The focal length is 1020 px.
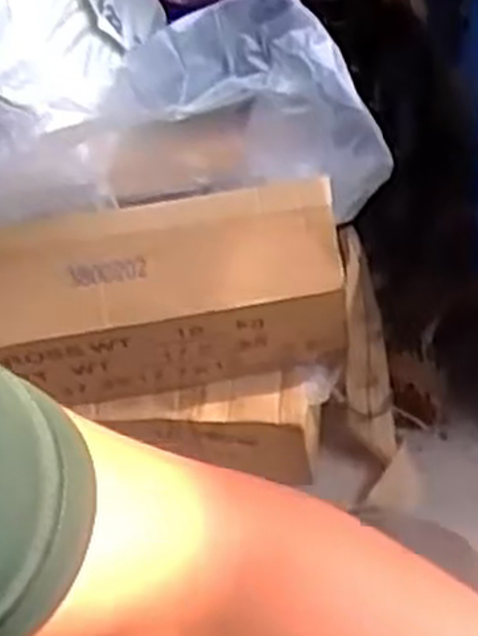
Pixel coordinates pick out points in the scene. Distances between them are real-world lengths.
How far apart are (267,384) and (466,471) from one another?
220 mm

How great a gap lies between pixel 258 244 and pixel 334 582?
497 mm

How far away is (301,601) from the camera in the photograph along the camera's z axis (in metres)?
0.35

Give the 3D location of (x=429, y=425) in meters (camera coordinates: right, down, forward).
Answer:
(0.189, 0.107, 0.993)

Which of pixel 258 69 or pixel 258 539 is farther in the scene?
pixel 258 69

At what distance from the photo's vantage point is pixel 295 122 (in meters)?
0.82

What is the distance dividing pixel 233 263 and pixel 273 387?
0.15 m

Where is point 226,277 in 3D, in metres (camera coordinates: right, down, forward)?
(-0.009, -0.032, 0.834)

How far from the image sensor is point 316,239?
0.83 metres

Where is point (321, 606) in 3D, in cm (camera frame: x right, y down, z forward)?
(2.9, 10.1, 35.4)

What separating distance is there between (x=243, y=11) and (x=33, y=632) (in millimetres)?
548

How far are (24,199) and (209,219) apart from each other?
0.478 ft

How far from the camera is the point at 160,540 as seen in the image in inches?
13.67

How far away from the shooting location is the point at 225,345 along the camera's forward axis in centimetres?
88.9

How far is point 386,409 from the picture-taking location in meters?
0.95

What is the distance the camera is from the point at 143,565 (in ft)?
1.13

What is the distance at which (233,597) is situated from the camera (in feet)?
1.18

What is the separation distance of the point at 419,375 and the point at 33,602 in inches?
26.29

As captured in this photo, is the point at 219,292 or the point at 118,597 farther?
the point at 219,292

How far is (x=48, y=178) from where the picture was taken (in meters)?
0.81
